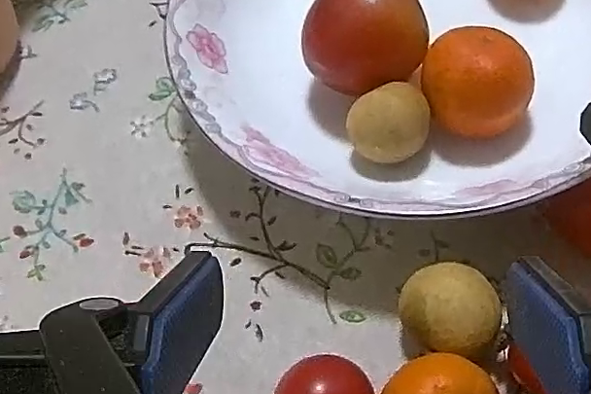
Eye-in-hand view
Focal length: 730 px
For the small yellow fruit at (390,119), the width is 2.5 centimeters.
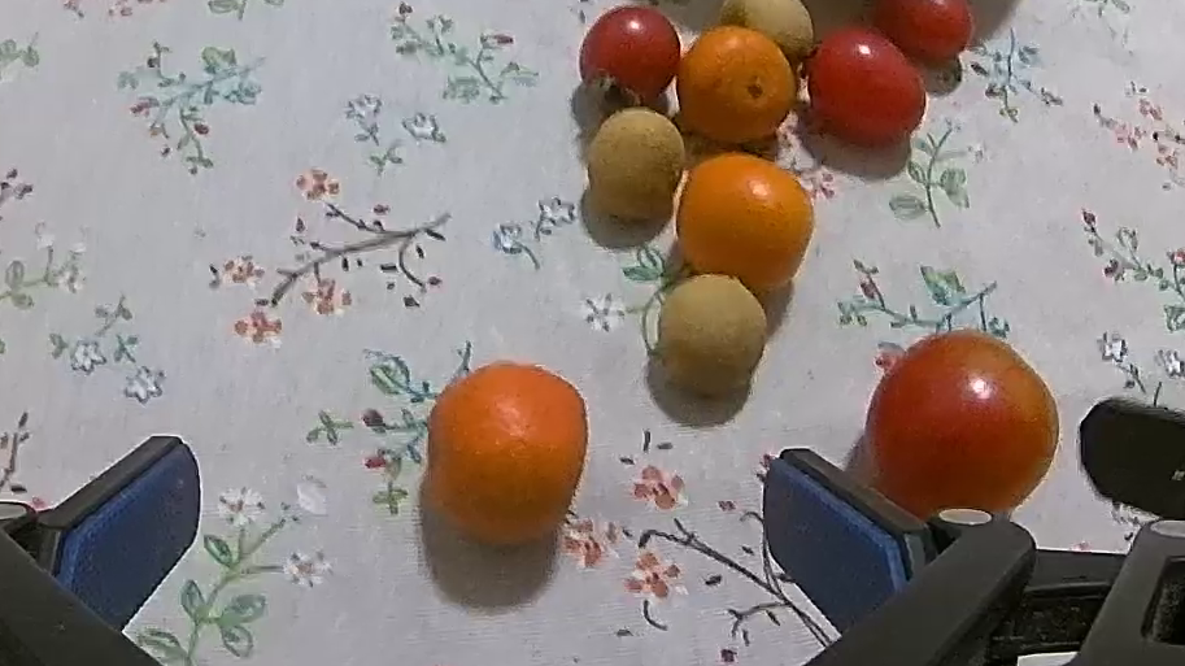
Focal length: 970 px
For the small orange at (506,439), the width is 2.9 centimeters.
